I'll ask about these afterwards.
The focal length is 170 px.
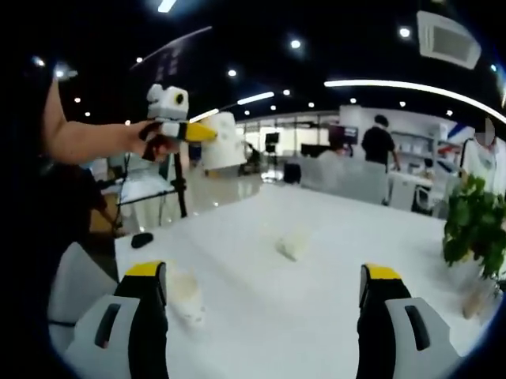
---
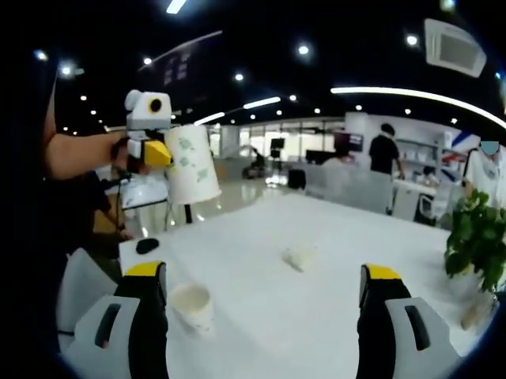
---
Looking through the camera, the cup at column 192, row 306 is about twenty centimetres away.
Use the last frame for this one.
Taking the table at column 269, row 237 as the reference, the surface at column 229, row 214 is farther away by twenty-two centimetres.
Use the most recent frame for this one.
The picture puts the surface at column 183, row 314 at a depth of nineteen centimetres.
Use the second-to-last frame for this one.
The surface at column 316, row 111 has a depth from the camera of five hundred six centimetres.
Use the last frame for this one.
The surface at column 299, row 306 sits thirty-one centimetres from the camera.
